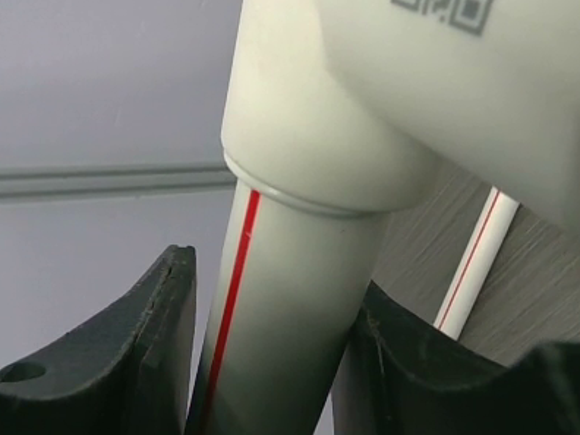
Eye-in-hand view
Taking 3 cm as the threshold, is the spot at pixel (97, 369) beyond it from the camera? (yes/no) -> Yes
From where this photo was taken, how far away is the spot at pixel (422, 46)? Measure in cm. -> 6.1 cm
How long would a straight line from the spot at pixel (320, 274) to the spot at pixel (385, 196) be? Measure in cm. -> 1.7 cm
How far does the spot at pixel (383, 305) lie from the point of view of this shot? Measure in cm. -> 10.5 cm
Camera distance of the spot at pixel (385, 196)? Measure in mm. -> 83 mm
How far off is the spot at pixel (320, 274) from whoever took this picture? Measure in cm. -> 9.1 cm
